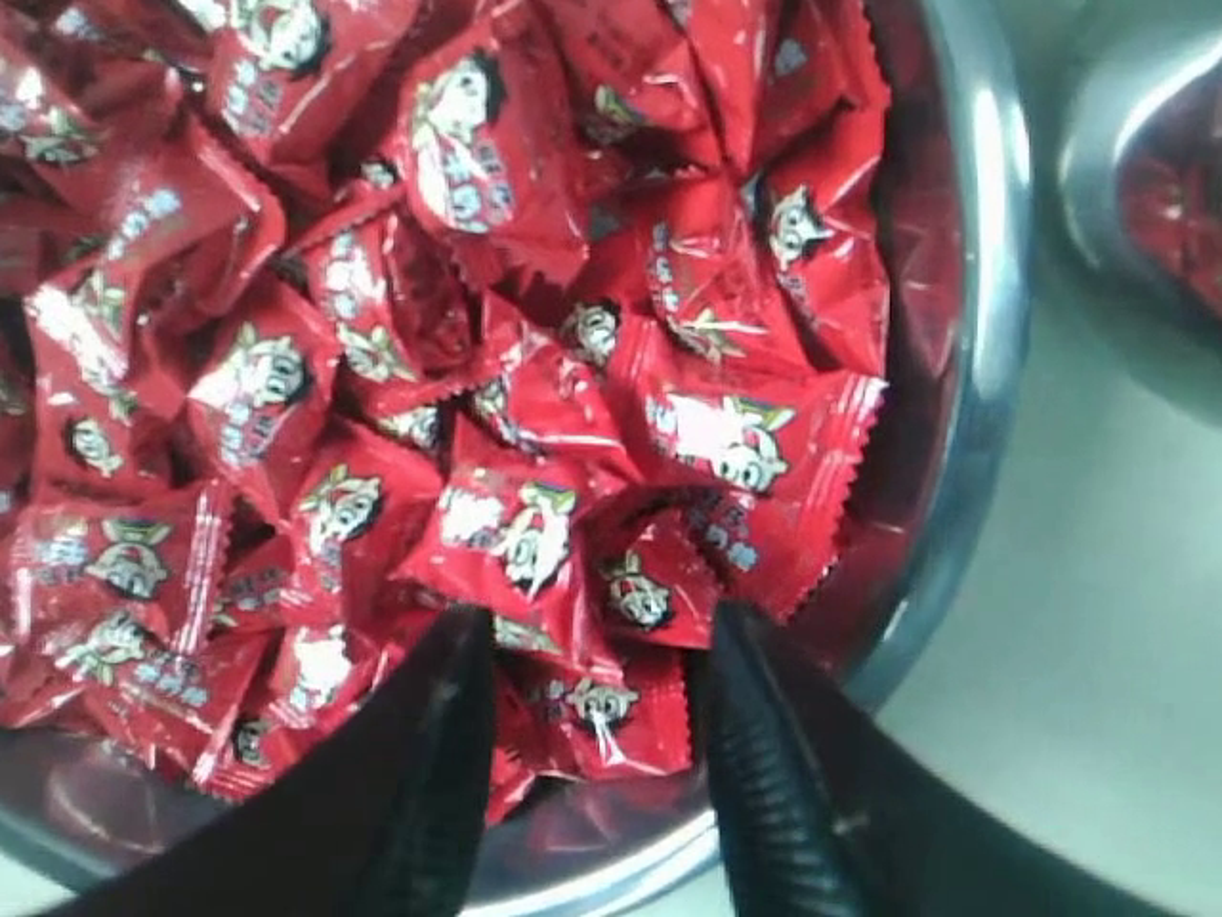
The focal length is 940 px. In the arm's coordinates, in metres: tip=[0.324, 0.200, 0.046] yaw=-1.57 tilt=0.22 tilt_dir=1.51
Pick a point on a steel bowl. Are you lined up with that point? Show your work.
Steel bowl: pixel (587, 851)
Where the gripper would land: (656, 526)
Gap right in the picture ≈ -0.008 m
Gap up in the picture ≈ -0.057 m
Picture right, in the arm's axes = (cos(yaw), sin(yaw)) = (cos(-1.57), sin(-1.57)) = (0.001, -1.000)
Picture up, in the arm's axes = (-sin(yaw), cos(yaw)) = (1.000, 0.001)
Move = gap right × picture right + gap up × picture up = -0.008 × (0.001, -1.000) + (-0.057) × (1.000, 0.001) = (-0.057, 0.008) m
Goal = tip + move = (0.324, 0.200) + (-0.057, 0.008) = (0.267, 0.208) m
Length of the move = √((-0.057)² + 0.008²) = 0.058 m
Lined up (within 0.02 m)? 0.058 ≥ 0.02, so no
